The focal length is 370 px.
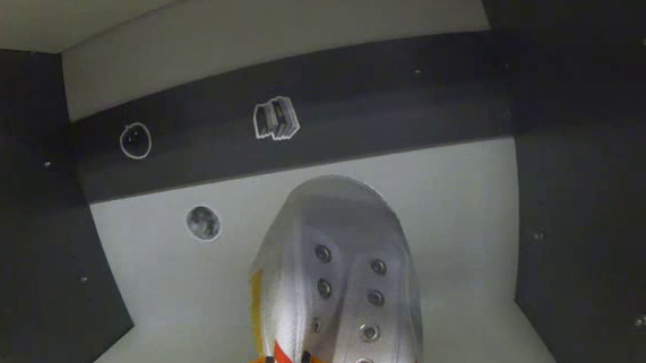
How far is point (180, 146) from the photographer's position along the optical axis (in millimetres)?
357

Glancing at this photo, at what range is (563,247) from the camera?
234 millimetres

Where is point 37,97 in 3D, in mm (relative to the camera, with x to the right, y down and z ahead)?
(-325, -120, 311)

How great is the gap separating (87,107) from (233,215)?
0.785ft

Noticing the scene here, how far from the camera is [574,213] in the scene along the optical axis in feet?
0.71

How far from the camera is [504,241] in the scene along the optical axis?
1.109ft

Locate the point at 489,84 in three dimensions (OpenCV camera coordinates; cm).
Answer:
(16.4, -10.9, 31.4)

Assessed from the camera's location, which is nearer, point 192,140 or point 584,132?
point 584,132

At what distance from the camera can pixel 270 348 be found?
125mm

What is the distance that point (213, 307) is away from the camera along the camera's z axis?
384 mm

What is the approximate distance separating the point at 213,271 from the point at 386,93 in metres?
0.28

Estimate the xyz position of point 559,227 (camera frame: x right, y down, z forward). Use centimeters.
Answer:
(19.1, 3.7, 24.2)

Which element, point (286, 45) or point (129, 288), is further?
point (129, 288)

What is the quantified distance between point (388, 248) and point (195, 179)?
0.26m

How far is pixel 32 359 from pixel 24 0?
387mm

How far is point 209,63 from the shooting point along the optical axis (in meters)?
0.34

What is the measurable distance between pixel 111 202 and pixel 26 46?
24.8 cm

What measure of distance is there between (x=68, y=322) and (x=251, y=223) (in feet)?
0.81

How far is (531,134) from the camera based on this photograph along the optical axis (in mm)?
277

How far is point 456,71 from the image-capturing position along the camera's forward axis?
317mm
